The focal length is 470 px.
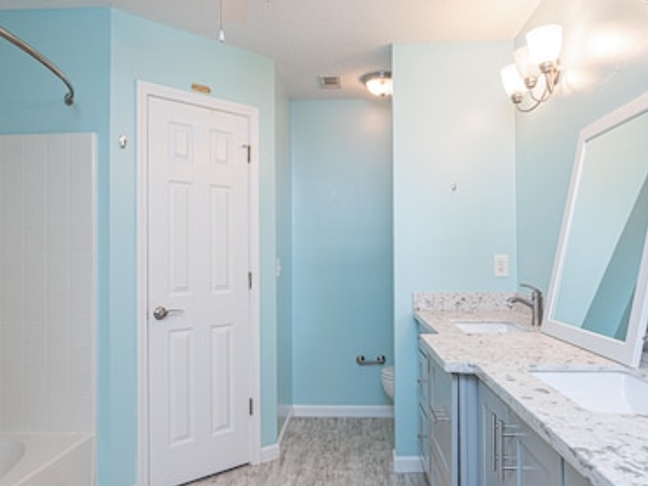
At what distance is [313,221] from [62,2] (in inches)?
81.9

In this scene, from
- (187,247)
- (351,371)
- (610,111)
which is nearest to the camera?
(610,111)

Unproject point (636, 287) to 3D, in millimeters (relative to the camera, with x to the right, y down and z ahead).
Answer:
(894, 130, 1320)

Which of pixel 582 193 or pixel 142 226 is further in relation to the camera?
pixel 142 226

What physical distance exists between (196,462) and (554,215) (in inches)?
87.7

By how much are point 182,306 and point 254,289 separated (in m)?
0.45

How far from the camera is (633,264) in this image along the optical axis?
4.56 feet

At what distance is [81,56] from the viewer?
2.37 metres

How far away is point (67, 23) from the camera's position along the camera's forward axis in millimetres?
2378

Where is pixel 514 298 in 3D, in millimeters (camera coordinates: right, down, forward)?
(986, 289, 2395)

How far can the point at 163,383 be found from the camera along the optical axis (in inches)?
95.4

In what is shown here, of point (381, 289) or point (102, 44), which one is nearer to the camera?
point (102, 44)

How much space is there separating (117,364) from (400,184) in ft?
5.83

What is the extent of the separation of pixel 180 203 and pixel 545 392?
2.04 m

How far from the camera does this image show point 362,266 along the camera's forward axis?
3.67m

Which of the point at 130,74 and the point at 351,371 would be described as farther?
the point at 351,371

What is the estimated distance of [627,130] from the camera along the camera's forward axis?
60.0 inches

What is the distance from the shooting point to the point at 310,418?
3.55 meters

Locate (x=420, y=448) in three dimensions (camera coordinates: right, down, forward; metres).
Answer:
(0.54, 1.15, 2.55)

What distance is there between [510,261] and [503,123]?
2.60ft

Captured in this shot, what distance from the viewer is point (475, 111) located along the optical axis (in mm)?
2701

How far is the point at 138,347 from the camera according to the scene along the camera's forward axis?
7.73ft

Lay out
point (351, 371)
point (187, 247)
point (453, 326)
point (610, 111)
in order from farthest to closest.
point (351, 371), point (187, 247), point (453, 326), point (610, 111)
